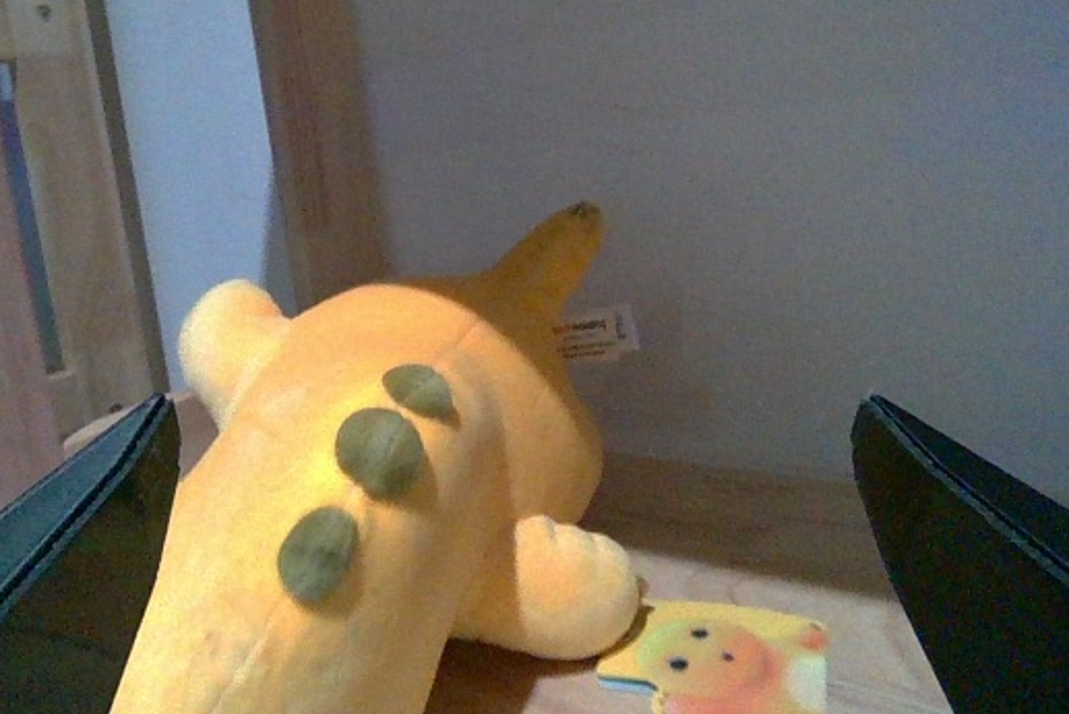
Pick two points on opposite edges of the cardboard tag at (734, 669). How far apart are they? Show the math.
Real size ≈ 7.5 cm
Opposite edges: (601, 659), (825, 676)
Apparent size = √((825 - 601)² + (676 - 659)²) = 225 px
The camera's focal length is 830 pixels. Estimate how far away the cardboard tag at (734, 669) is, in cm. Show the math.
Depth = focal length · real size / apparent size = 830 · 7.5 / 225 = 27.7 cm
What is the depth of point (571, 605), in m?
0.28
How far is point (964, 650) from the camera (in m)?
0.08
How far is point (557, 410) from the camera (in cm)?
32.9
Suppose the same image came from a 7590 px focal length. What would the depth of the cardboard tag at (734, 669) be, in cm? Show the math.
Depth = focal length · real size / apparent size = 7590 · 7.5 / 225 = 253.0 cm
